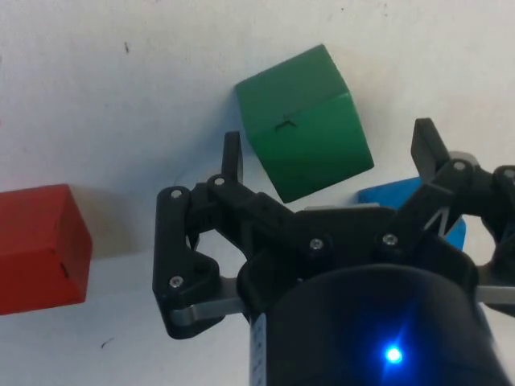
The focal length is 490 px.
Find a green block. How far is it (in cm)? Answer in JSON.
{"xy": [302, 121], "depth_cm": 22.1}
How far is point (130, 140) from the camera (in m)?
0.269
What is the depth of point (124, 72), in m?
0.243
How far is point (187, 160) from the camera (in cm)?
28.4
